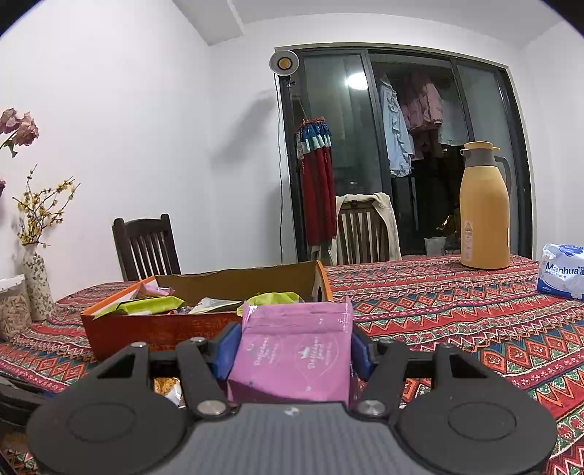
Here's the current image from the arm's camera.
### Check if the spot at (418, 383) is closer to camera than the spot at (432, 85).
(A) Yes
(B) No
A

### The spot at (104, 297) is how far from the camera?
(A) 0.620 m
(B) 1.160 m
A

### Is distance camera to the spot at (356, 142) smaller than 3.7 m?
(A) Yes
(B) No
A

### Could you estimate how far the spot at (417, 334) is from the camera?
(A) 0.071 m
(B) 0.309 m
(C) 0.148 m
B

### Depth of the spot at (522, 209) from the viewer?
(A) 0.979 m
(B) 0.524 m
(C) 1.829 m
(D) 3.416 m
C

